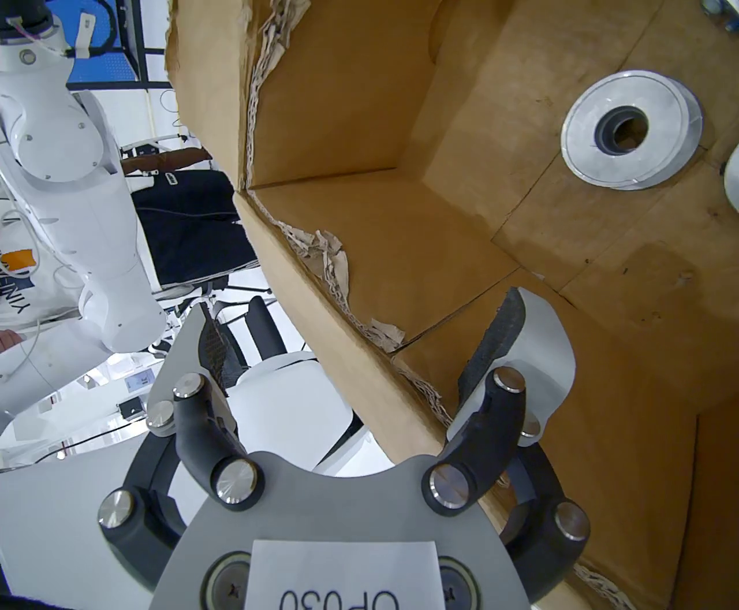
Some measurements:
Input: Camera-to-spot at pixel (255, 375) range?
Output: Approximately 48.6 cm.
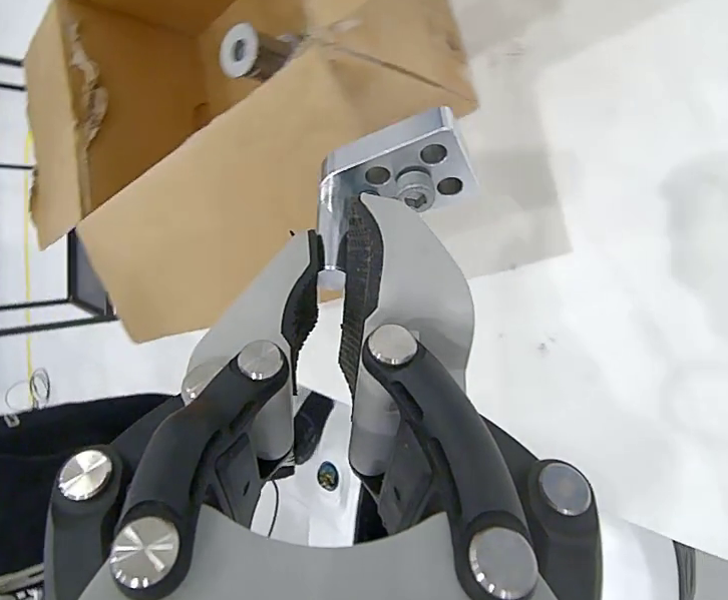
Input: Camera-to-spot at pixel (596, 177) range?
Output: Approximately 29.1 cm.
